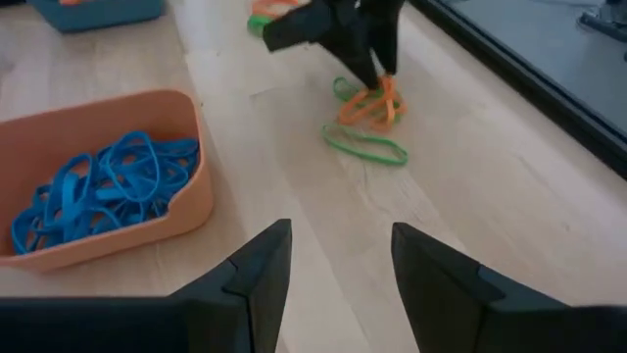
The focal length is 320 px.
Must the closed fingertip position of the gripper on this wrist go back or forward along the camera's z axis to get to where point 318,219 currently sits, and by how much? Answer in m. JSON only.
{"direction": "forward", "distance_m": 0.132}

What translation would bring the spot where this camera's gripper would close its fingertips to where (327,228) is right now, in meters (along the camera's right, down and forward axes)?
(-0.001, 0.019, 0.127)

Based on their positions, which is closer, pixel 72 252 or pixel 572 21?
pixel 72 252

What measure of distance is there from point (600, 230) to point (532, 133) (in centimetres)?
9.8

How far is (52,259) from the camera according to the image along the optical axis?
195 millimetres

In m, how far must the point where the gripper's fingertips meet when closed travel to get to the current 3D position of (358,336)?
0.117

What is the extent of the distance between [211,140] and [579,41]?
7.577ft

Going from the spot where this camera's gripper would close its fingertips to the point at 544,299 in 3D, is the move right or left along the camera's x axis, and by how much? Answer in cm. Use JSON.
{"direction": "right", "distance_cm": 3.3}

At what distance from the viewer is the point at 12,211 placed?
0.745 feet

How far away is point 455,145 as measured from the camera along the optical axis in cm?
28.2

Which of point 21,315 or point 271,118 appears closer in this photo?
point 21,315

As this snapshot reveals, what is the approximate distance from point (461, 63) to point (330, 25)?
0.187 meters

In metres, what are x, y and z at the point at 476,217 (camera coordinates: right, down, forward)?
(0.123, 0.030, 0.241)

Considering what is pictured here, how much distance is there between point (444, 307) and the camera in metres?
0.073

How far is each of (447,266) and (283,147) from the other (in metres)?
0.223

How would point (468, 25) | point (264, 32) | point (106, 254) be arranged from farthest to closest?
1. point (468, 25)
2. point (264, 32)
3. point (106, 254)

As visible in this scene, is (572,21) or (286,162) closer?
(286,162)

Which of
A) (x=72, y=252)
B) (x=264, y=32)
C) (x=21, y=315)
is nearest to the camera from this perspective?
(x=21, y=315)

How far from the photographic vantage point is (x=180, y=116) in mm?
251

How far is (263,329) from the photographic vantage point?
6.6 cm

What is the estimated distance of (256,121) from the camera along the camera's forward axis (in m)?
0.301

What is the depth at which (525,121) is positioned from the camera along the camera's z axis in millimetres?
299

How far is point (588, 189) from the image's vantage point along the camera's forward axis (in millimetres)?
254

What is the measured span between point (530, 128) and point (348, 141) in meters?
0.171

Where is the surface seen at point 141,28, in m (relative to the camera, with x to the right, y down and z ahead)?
(-0.218, -0.187, 0.397)

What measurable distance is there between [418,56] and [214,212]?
27.9cm

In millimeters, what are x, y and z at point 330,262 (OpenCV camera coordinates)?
(11, 59, 222)
